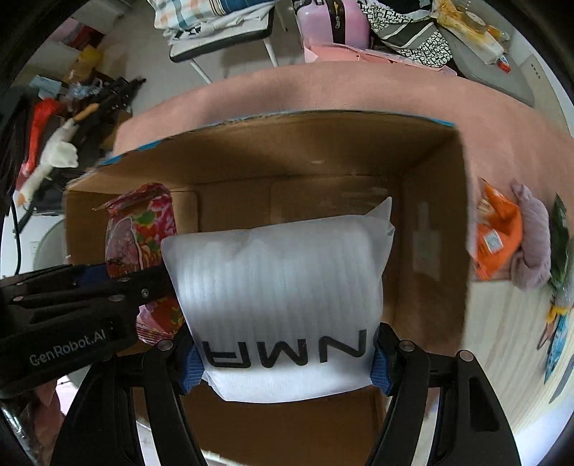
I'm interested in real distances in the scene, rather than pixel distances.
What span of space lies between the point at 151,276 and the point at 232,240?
0.191 ft

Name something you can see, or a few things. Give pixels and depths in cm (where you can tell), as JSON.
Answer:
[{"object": "pink case", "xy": [333, 21]}, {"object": "mauve cloth", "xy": [534, 236]}, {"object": "white foam-wrapped pouch", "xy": [283, 280], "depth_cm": 7.9}, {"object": "orange snack bag", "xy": [498, 236]}, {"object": "floral pack", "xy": [143, 229], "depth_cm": 11.2}]

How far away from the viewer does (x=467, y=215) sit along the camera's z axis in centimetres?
7.8

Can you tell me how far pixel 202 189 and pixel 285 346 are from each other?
195mm

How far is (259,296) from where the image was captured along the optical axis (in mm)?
78

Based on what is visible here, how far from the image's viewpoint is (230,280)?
80mm

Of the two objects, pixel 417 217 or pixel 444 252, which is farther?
pixel 417 217

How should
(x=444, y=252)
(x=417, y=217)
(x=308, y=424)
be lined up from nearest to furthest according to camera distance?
(x=444, y=252)
(x=417, y=217)
(x=308, y=424)

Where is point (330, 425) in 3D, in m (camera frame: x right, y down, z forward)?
(0.047, 0.186, 0.165)

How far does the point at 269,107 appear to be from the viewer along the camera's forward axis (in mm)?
205

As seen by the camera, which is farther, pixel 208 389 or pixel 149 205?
pixel 208 389

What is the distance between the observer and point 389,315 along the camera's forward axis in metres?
0.19

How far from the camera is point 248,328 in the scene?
7.7cm

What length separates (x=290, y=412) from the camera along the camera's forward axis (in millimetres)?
189

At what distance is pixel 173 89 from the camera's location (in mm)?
1038

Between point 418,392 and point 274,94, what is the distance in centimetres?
26.4

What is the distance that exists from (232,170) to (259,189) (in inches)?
1.48

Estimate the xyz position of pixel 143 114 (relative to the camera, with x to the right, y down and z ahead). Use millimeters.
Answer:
(-221, -202, 249)
